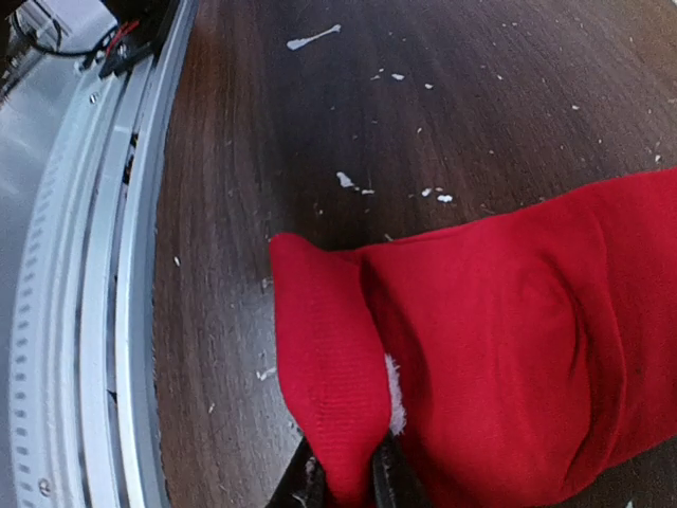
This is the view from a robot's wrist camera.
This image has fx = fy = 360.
[request] In this picture, how far from the camera is the spot at pixel column 314, row 79 (inches)?
[reply] about 6.3 inches
[request] Which of the spot at pixel column 645, row 125 or the spot at pixel column 205, row 171 is the shorter distance from the camera?
[reply] the spot at pixel column 645, row 125
[request] Depth comparison between the spot at pixel column 618, row 111 and the spot at pixel column 549, row 421: which is farther?
[reply] the spot at pixel column 618, row 111
[request] Determine whether the spot at pixel column 518, row 360 is positioned at a distance of less than 2 inches from the camera. True or false?
[reply] false
[request] Roughly how far is the spot at pixel column 205, row 171 from the spot at pixel column 406, row 325 in the actual scene (inches)?
[reply] about 4.6 inches
[request] Camera-to-spot at pixel column 406, row 325 range (inches)?
[reply] about 3.9 inches
[request] Distance of the spot at pixel column 549, row 421 relative to the spot at pixel column 618, row 111 (inches)?
[reply] about 4.9 inches
